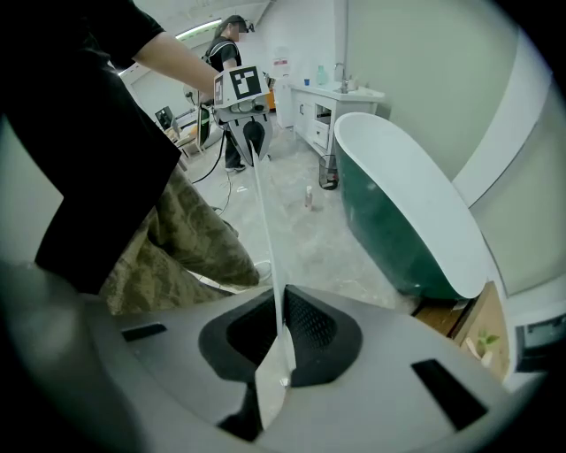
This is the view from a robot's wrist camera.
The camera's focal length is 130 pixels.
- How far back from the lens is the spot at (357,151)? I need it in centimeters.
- 86.0 centimeters
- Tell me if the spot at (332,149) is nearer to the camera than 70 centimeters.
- Nope
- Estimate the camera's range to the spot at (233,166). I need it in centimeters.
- 161.7 centimeters
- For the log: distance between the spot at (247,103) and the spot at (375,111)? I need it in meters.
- 1.430 meters
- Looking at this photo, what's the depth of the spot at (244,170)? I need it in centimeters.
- 163.6 centimeters
